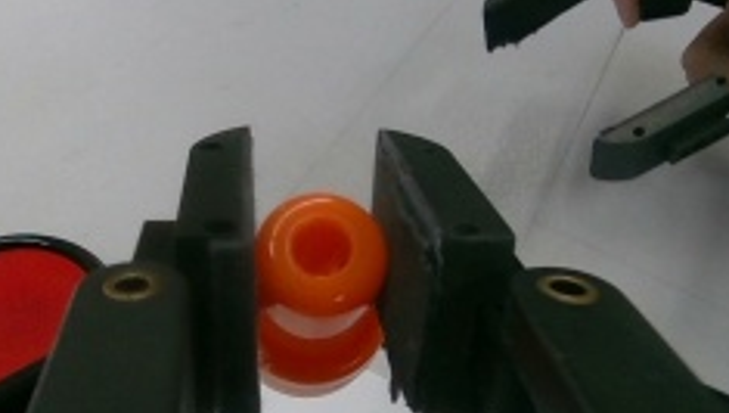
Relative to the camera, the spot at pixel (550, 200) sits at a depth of 12 inches.
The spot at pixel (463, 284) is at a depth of 3 inches.
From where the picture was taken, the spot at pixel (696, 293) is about 11 inches away.
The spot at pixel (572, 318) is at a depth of 3 inches.
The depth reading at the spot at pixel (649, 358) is 3 inches.
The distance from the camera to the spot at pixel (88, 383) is 2 inches.
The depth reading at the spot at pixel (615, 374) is 3 inches.
